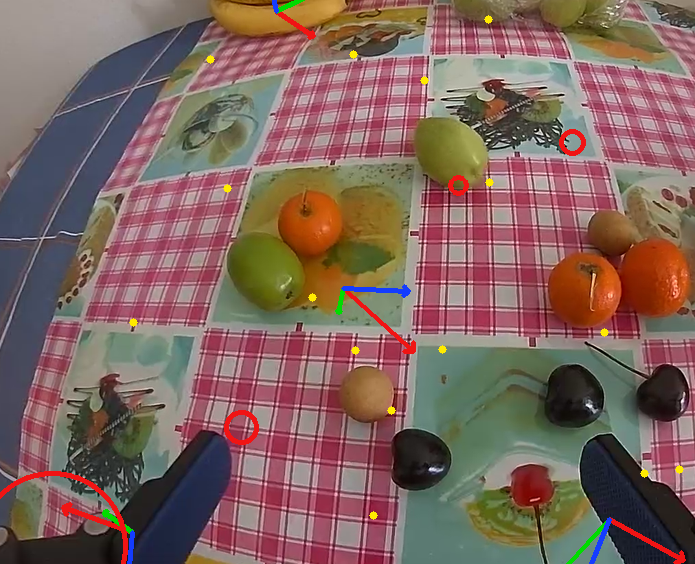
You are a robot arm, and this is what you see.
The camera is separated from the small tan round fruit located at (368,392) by 18.2cm.
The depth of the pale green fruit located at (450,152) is 22.5cm.
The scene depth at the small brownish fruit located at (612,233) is 18.9cm.
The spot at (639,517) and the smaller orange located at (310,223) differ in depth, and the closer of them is the spot at (639,517).
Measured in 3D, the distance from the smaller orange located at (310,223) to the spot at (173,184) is 15.6cm.
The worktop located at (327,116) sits 31.0cm from the camera.
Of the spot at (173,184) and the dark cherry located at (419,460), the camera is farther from the spot at (173,184).
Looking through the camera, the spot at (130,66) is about 49.1cm away.
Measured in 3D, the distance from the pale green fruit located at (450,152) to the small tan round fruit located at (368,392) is 13.9cm.
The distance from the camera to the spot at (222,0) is 39.4cm.
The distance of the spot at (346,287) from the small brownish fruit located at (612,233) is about 14.9cm.
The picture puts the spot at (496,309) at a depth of 20.6cm.
